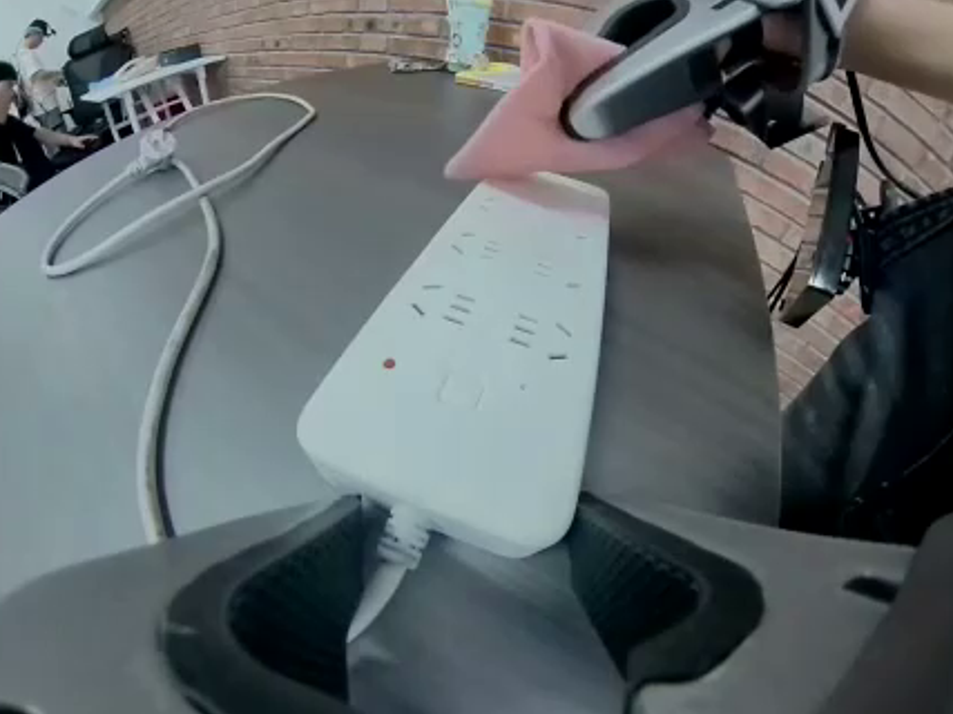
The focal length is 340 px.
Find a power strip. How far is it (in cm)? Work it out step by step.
Position in the image: (472, 338)
Opposite edges: (379, 304), (595, 390)
Span in pixels = √((595 − 379)² + (390 − 304)²) = 232 px
Physical span ≈ 8.5 cm
Depth = focal length × physical span ÷ span in pixels = 340 × 8.5 ÷ 232 = 12.5 cm
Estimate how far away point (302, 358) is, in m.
0.14
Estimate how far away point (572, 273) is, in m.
0.15
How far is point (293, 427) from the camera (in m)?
0.12
